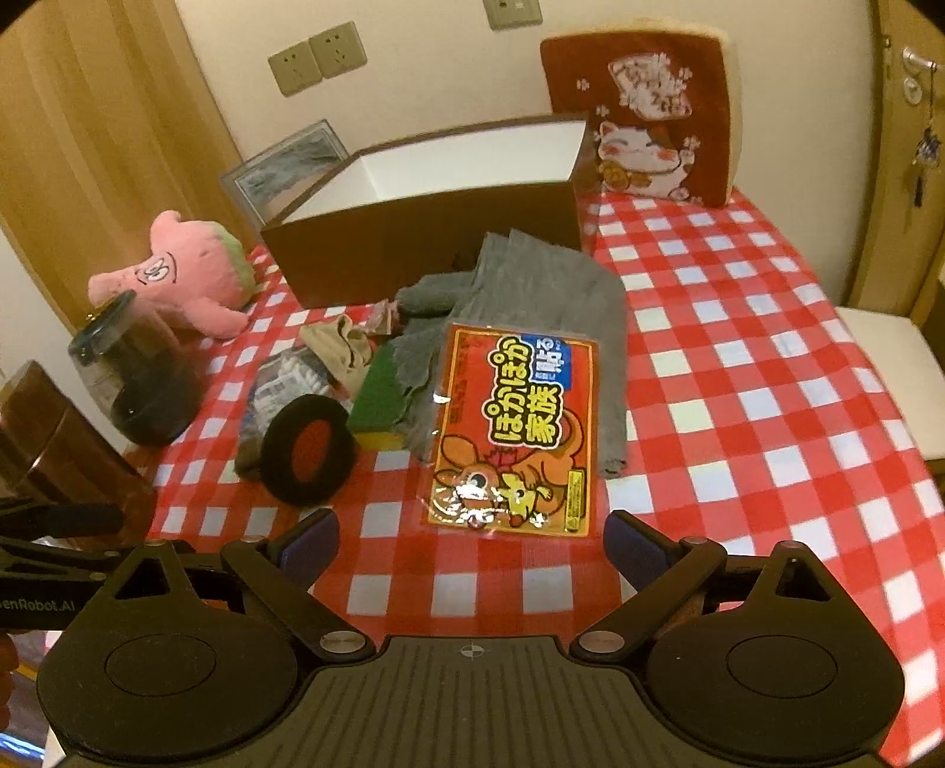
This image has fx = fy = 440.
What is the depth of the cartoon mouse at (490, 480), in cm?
26.7
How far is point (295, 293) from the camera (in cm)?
48.8
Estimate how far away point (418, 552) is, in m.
0.27
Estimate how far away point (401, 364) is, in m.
0.32
